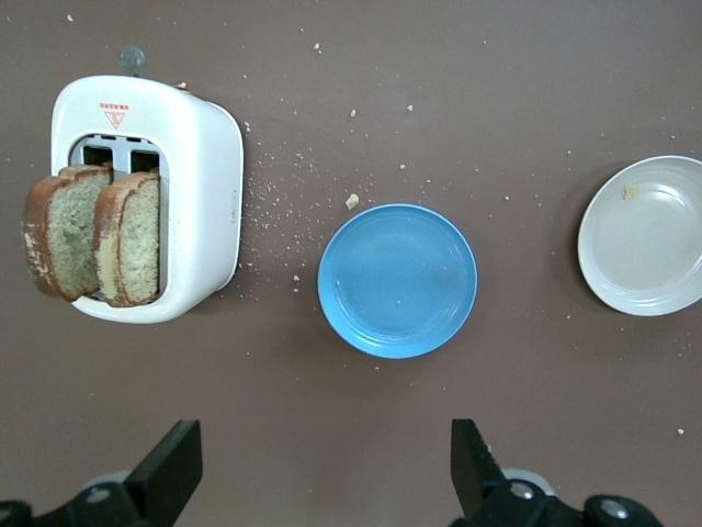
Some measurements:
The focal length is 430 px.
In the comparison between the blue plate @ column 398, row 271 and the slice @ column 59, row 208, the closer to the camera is the slice.
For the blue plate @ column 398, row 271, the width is 20 cm.
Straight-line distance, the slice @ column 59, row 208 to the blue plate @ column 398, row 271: 36 cm.
